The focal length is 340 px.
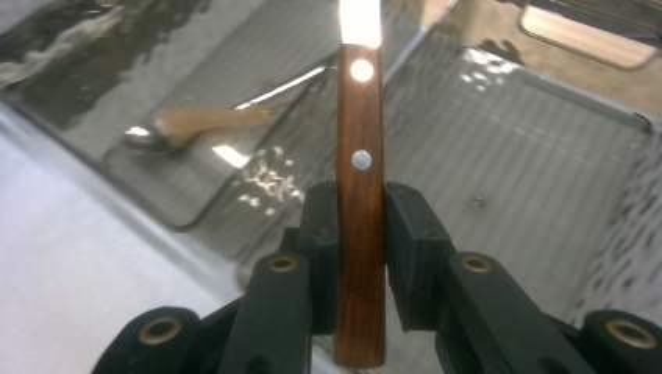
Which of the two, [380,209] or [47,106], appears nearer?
[380,209]

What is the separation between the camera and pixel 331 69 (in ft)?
0.649

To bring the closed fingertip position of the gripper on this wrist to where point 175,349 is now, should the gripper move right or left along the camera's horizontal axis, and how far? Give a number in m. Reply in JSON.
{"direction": "left", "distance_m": 0.032}

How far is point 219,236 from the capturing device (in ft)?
0.608

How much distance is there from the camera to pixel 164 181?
257 mm

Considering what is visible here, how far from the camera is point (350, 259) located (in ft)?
0.280

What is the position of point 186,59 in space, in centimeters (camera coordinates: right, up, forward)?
(-12.4, 11.0, 29.2)

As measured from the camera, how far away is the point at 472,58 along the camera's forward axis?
28.3cm

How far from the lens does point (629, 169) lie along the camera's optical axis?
0.233 m

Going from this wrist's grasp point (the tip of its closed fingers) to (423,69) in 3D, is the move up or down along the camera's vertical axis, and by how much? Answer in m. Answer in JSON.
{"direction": "up", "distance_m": 0.087}

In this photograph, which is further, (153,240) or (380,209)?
(153,240)

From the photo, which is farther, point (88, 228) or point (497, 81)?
point (497, 81)

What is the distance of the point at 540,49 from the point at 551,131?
6.5 cm

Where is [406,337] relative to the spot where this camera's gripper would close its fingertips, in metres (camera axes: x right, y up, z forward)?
(0.036, -0.083, 0.088)

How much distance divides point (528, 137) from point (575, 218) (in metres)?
0.066

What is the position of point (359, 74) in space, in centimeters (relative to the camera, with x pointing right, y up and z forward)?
(0.8, 3.0, 9.1)

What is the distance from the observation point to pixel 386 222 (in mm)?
88

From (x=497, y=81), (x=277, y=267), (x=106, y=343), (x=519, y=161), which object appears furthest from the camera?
(x=497, y=81)

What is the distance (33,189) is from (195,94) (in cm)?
14.6

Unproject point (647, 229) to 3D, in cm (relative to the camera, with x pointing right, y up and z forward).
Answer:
(16.6, -2.2, 17.7)

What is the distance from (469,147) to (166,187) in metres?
0.227

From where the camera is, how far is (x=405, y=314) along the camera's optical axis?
0.243 ft

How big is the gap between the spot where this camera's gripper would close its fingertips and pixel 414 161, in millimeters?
148

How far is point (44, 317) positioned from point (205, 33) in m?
0.245

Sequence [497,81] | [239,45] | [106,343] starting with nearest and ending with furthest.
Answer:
1. [106,343]
2. [497,81]
3. [239,45]

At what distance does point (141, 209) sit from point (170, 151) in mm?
50

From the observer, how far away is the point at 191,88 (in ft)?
0.963
